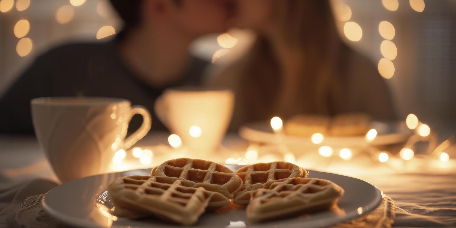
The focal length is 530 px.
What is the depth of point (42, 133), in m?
0.50
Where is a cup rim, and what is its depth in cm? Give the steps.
Location: (75, 98)
Endpoints: (30, 102), (129, 101)
Apparent size = √((129 - 30)² + (102 - 101)²) = 99 px
Real size ≈ 10.4 cm
Depth = focal length · real size / apparent size = 530 · 10.4 / 99 = 55.7 cm
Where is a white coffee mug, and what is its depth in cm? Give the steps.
Location: (84, 132)
Endpoints: (37, 136), (150, 125)
Apparent size = √((150 - 37)² + (136 - 125)²) = 114 px
Real size ≈ 10.7 cm
Depth = focal length · real size / apparent size = 530 · 10.7 / 114 = 49.7 cm
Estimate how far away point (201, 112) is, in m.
0.66
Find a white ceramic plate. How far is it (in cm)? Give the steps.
Location: (381, 139)
Endpoints: (240, 135), (410, 135)
Apparent size = 410 - 240 = 170 px
Real size ≈ 20.8 cm
Depth = focal length · real size / apparent size = 530 · 20.8 / 170 = 64.8 cm
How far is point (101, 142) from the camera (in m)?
0.51
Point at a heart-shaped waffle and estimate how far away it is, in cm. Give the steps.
Location: (163, 198)
Endpoints: (107, 190), (227, 205)
Apparent size = √((227 - 107)² + (205 - 190)²) = 121 px
Real size ≈ 8.2 cm
Depth = focal length · real size / apparent size = 530 · 8.2 / 121 = 35.9 cm
